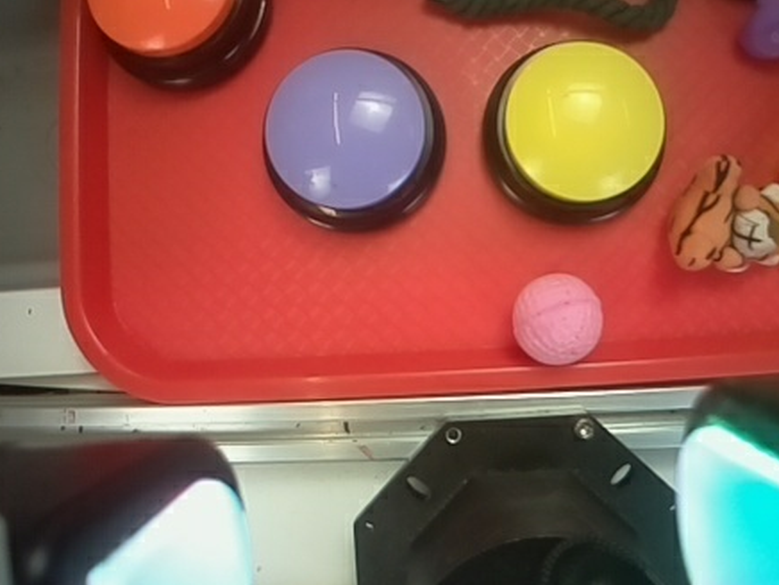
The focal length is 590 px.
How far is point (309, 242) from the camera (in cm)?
28.6
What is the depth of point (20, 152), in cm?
28.7
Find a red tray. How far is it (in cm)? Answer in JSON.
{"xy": [199, 310], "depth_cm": 28.3}
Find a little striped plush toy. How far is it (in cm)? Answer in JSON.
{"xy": [720, 215], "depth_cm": 26.3}
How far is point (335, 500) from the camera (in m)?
0.279
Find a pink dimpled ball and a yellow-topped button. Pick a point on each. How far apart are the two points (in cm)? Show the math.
Pink dimpled ball: pixel (556, 317), depth ≈ 25.6 cm
Yellow-topped button: pixel (574, 127), depth ≈ 25.6 cm
Difference across the image ≈ 8.3 cm
Depth difference = 25.6 − 25.6 = 0.0 cm
Straight-line distance = √(difference across the image² + depth difference²) = √(8.3² + 0.0²) = 8.3 cm
